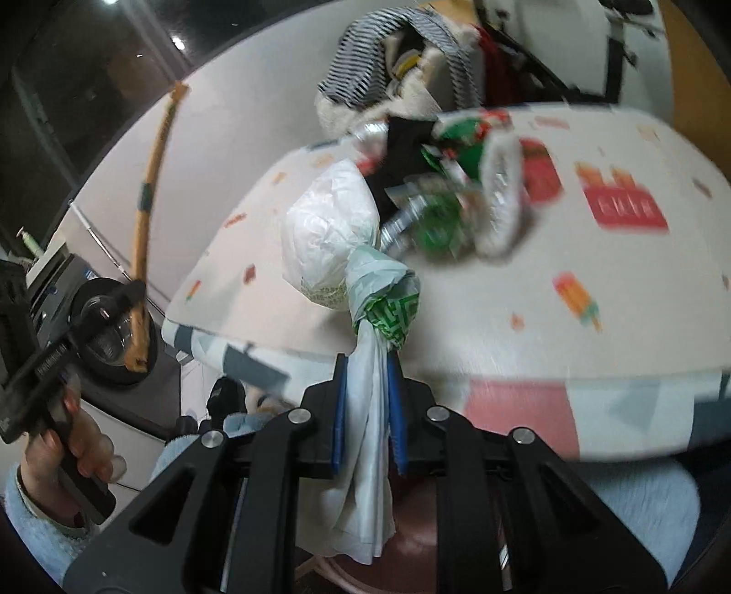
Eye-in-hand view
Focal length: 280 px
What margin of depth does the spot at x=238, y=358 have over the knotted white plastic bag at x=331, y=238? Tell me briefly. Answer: Looks like 137 millimetres.
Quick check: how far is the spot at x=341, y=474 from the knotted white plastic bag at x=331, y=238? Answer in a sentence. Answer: It comes to 118 millimetres.
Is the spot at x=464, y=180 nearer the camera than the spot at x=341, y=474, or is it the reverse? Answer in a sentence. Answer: The spot at x=341, y=474 is closer.
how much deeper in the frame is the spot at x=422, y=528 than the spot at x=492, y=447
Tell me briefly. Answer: Approximately 294 millimetres.
